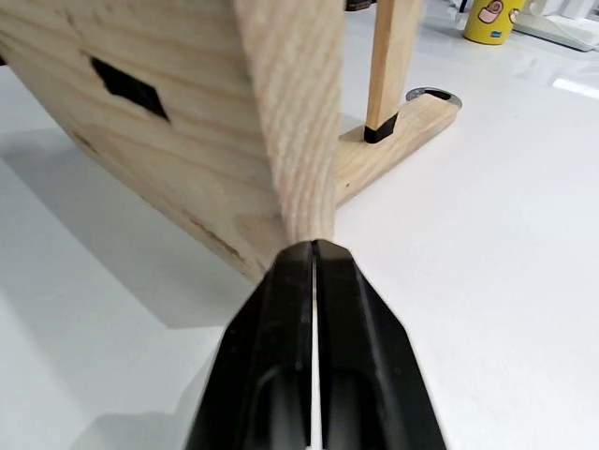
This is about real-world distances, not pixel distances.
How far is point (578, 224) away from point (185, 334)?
0.261 m

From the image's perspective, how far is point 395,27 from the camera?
0.531 ft

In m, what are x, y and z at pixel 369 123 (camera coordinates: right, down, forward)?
(0.048, -0.086, 0.211)

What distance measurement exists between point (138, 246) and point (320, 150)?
0.135 metres

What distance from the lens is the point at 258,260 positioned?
0.135 meters

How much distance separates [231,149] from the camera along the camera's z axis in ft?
0.283

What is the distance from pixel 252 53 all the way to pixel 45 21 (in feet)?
0.315

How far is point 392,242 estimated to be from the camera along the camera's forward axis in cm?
18.2

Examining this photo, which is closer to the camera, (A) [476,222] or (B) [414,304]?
(B) [414,304]

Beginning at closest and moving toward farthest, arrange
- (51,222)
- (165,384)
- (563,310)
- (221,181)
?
(221,181)
(165,384)
(563,310)
(51,222)

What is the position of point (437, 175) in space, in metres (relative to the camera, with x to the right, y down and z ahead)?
(0.106, -0.050, 0.227)

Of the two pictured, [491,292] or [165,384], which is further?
[491,292]

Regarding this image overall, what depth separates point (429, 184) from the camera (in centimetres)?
22.1

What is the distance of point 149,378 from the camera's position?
128 mm

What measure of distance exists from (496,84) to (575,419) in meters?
0.368

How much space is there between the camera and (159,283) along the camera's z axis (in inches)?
6.20

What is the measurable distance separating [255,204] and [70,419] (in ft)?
0.392

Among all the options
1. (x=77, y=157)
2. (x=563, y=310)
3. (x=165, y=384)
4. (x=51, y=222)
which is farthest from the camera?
(x=77, y=157)

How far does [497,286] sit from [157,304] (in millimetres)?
187

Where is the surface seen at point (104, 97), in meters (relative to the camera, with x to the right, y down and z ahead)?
(-0.080, -0.057, 0.113)

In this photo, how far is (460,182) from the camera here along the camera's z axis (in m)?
0.222

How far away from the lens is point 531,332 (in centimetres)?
14.3

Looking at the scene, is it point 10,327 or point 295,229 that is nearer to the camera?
point 295,229
